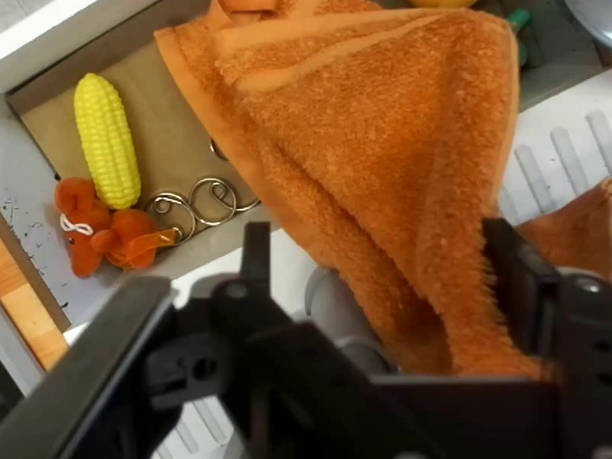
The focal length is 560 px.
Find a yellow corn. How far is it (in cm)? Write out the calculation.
Location: (100, 113)
Endpoints: (89, 74), (123, 208)
Span in pixels = √((123 − 89)² + (208 − 74)²) = 138 px
Actual span ≈ 9.3 cm
Distance from the camera = focal length × actual span / span in pixels = 560 × 9.3 / 138 = 37.7 cm
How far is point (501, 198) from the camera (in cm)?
27.3
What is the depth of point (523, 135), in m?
0.27
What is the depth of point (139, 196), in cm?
39.9
